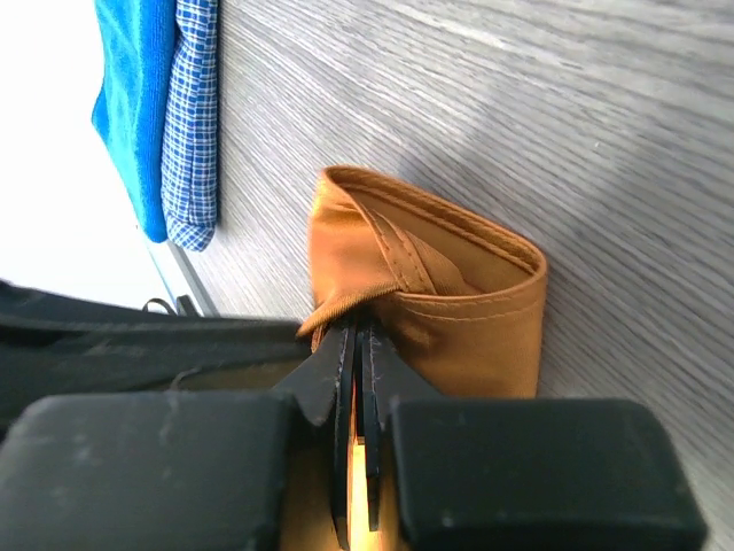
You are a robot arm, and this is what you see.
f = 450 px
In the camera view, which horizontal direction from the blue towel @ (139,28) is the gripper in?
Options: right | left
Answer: right
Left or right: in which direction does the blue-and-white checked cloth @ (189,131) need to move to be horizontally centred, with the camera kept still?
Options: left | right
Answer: right
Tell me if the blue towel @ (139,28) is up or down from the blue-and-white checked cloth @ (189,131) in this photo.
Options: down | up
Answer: up
